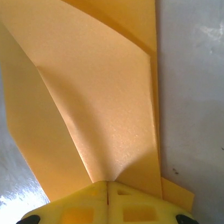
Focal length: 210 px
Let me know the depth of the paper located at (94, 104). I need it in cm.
8.2 cm.
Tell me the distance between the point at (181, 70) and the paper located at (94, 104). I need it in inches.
1.4 in.
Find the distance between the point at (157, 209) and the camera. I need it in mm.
67 mm.
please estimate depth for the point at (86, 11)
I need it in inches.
2.8 in.
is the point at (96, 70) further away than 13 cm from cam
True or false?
False.
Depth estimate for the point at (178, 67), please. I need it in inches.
2.5 in.
